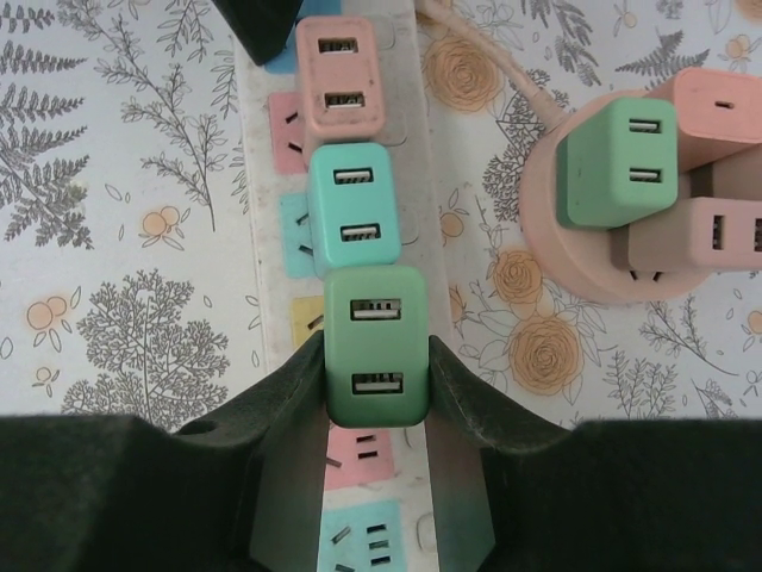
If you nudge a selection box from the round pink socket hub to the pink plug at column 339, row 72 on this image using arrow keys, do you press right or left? left
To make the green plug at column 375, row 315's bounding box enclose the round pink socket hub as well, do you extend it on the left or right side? right
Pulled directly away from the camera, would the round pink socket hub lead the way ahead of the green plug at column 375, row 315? yes
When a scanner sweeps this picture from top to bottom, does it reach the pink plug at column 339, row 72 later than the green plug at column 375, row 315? no
